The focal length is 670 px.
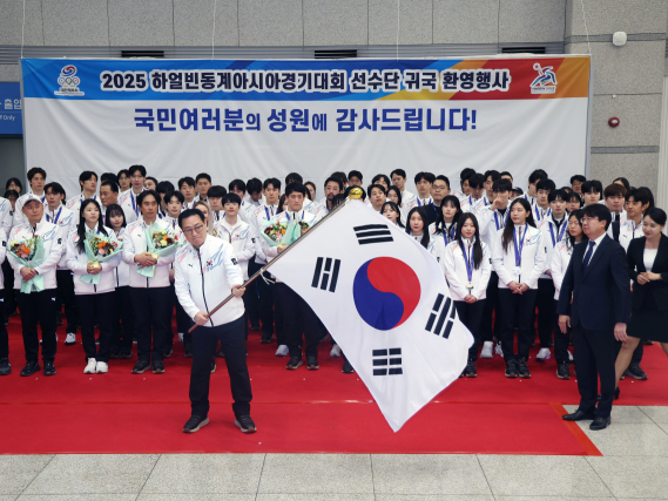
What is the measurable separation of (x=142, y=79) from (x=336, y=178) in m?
2.99

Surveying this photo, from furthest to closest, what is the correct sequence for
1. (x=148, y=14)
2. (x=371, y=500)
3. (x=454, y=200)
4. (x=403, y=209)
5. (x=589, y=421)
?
(x=148, y=14) → (x=403, y=209) → (x=454, y=200) → (x=589, y=421) → (x=371, y=500)

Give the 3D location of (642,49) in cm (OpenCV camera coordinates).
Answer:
(435, -283, 949)

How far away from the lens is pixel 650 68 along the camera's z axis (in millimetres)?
9507

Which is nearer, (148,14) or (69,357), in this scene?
(69,357)

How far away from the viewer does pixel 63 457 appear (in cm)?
427

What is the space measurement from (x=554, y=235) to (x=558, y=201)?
339 millimetres

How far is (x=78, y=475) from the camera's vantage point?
400 centimetres

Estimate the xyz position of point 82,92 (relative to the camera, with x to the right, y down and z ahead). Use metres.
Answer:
(-3.23, -2.04, 8.52)

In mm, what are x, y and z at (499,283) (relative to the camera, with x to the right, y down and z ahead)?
(1480, 294, 5993)

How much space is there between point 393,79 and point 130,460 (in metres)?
6.03

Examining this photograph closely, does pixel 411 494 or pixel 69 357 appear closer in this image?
pixel 411 494

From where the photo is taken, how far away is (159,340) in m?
6.03

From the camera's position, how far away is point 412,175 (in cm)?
883

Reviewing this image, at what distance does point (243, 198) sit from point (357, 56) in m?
3.81

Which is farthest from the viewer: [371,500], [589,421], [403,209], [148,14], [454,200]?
[148,14]

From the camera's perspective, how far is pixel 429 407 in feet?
16.8

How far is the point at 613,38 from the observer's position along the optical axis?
9418 mm

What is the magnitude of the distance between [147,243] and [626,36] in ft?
24.1

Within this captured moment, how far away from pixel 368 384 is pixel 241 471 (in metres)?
0.94

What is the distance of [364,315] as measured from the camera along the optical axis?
403cm

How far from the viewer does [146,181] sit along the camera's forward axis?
799 cm

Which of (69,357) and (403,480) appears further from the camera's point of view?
(69,357)
